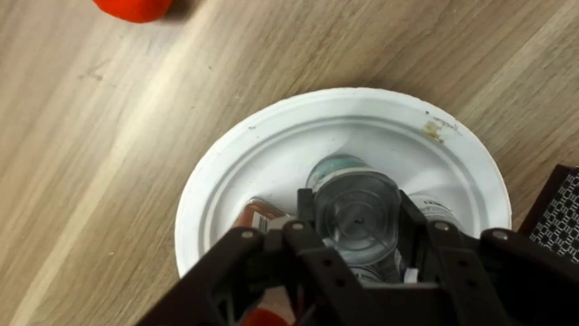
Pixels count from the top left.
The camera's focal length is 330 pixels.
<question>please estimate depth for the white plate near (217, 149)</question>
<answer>Depth: 8 inches.</answer>
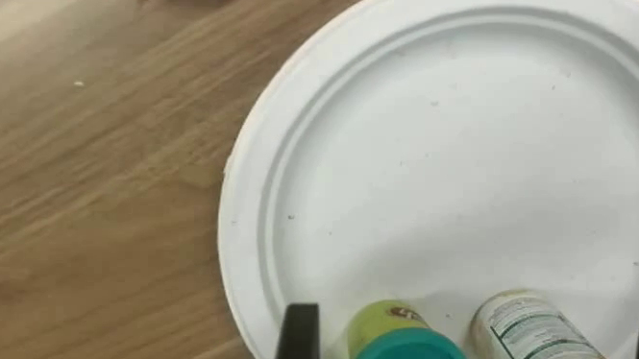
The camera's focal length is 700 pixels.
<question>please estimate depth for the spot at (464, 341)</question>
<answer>Depth: 13 inches.</answer>
